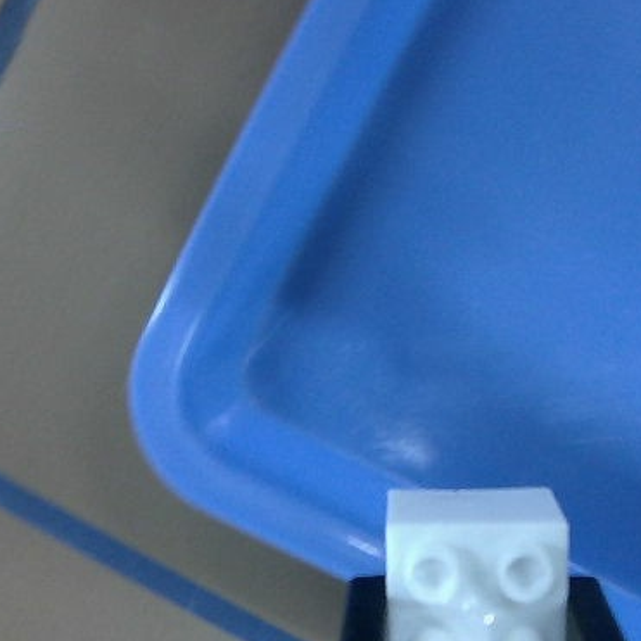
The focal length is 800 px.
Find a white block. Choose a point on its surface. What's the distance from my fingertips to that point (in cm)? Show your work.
Where the fingertips would meet: at (481, 616), depth ≈ 16.0 cm
White block: at (477, 558), depth ≈ 14.2 cm
Ahead = object depth − fingertip depth = 14.2 − 16.0 = -1.8 cm
Right of the fingertips ≈ -0.2 cm
Down from the fingertips ≈ -1.7 cm
Distance = √(ahead² + right² + down²) = √((-1.8)² + (-0.2)² + (-1.7)²) = 2.5 cm
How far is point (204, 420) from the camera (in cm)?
24.0
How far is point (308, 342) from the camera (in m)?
0.24
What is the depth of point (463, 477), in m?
0.25
